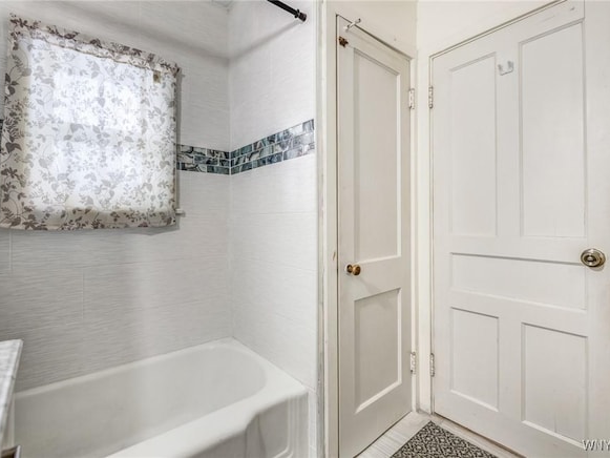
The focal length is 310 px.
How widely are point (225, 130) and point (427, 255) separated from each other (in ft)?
4.59

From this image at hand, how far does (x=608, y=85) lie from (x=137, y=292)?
2.19 m

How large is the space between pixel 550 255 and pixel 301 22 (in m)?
1.46

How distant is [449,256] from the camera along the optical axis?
1.58 meters

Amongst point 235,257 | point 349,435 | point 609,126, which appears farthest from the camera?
point 235,257

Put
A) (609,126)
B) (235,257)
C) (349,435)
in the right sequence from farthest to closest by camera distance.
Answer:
(235,257) → (349,435) → (609,126)

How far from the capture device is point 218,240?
1.86m

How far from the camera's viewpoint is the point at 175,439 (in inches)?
39.7

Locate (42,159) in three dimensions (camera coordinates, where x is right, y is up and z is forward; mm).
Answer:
(-1091, 291, 1298)

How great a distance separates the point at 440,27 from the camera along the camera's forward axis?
1587 millimetres

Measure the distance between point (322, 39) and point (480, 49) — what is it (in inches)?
30.3

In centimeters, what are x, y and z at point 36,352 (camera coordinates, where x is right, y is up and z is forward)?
(-116, -53, 134)

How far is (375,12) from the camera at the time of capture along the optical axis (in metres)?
1.47

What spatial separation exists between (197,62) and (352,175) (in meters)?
1.17

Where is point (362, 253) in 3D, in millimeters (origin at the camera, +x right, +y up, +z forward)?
(275, -117, 1453)

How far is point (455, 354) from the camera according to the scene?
5.17 ft

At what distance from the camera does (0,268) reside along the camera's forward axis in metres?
1.27

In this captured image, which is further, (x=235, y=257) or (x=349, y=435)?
(x=235, y=257)

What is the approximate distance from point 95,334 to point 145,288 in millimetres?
288

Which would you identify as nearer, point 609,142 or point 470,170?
point 609,142

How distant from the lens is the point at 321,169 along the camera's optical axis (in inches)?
51.4

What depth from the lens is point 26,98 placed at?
4.18 ft
